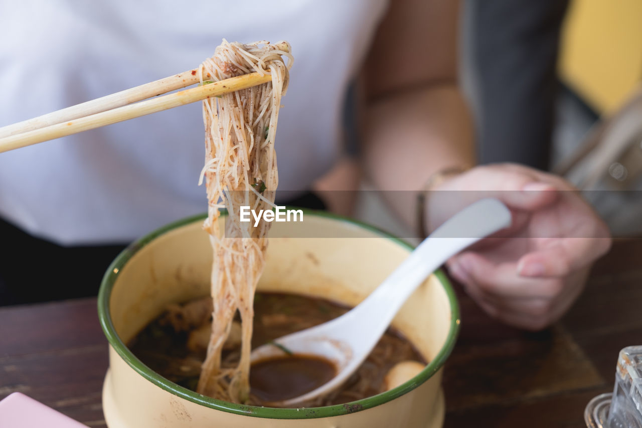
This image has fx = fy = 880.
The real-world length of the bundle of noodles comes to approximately 14.4 centimeters.
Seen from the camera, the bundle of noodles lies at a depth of 35.6 centimeters.
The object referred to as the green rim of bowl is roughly 12.9 centimeters long.
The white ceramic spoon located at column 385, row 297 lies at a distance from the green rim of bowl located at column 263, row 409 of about 10.5 centimeters.
